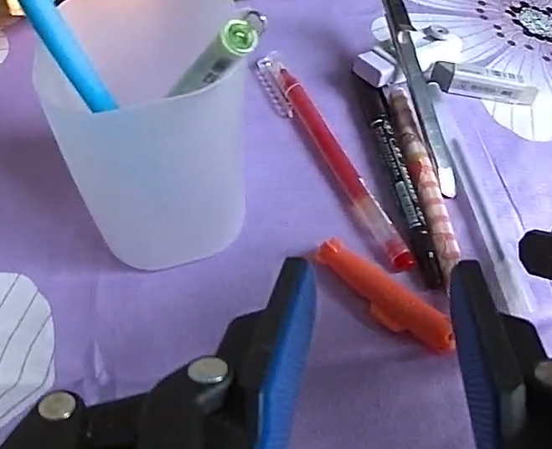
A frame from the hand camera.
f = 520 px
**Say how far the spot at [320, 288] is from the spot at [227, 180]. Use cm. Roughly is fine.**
It comes to 6 cm.

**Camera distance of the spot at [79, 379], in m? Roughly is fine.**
Looks like 0.19 m.

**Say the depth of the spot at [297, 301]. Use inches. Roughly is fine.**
Looks like 4 in.

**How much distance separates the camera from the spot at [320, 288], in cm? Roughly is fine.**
It's 21 cm away.

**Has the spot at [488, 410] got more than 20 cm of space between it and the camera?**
No.

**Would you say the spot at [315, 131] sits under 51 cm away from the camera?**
Yes.

